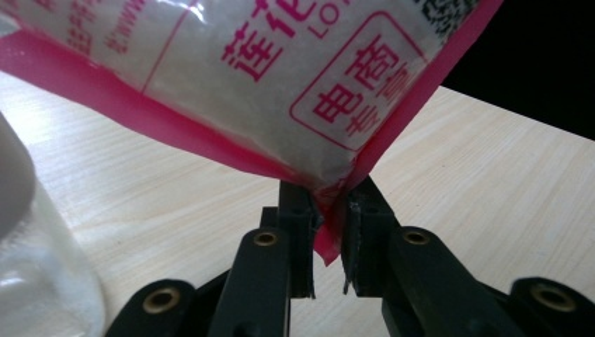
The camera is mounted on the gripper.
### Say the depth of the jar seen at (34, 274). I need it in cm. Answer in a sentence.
By my estimate, the jar seen at (34, 274) is 13.8 cm from the camera.

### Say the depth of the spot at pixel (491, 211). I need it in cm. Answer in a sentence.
By my estimate, the spot at pixel (491, 211) is 19.0 cm from the camera.

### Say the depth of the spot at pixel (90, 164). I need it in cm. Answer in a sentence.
By my estimate, the spot at pixel (90, 164) is 20.1 cm from the camera.

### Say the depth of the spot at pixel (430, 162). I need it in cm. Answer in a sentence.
By my estimate, the spot at pixel (430, 162) is 22.7 cm from the camera.

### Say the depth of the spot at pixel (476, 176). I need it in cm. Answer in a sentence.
By my estimate, the spot at pixel (476, 176) is 21.6 cm from the camera.

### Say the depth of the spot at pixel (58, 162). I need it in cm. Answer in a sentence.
By my estimate, the spot at pixel (58, 162) is 20.1 cm from the camera.

